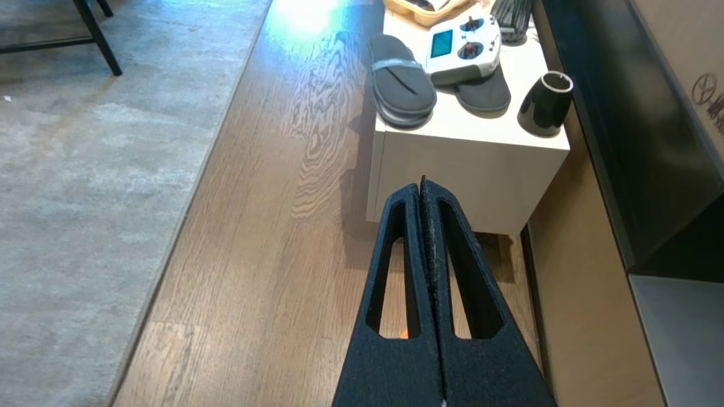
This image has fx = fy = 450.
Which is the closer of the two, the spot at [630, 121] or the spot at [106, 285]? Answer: spot at [630, 121]
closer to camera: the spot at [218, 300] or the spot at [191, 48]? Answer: spot at [218, 300]
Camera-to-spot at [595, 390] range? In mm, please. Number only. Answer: 763
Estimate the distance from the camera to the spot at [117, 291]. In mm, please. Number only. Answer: 1025
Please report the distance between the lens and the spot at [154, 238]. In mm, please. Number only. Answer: 1116
